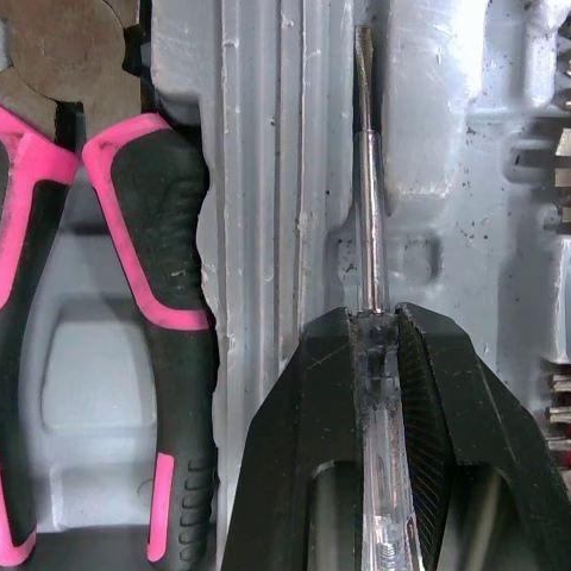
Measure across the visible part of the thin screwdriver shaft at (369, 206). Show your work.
Real size ≈ 6.1 cm
Opposite edges: (362, 26), (374, 311)
Size in pixels = sqrt((374 - 362)^2 + (311 - 26)^2) = 285 px
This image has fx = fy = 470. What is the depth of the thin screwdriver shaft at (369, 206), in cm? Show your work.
Distance from the camera = focal length * real size / size in pixels = 470 * 6.1 / 285 = 10.1 cm
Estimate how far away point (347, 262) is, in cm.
10.8
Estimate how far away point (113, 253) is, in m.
0.11
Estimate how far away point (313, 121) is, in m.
0.10
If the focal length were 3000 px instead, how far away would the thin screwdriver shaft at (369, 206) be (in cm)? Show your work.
Distance from the camera = focal length * real size / size in pixels = 3000 * 6.1 / 285 = 64.2 cm
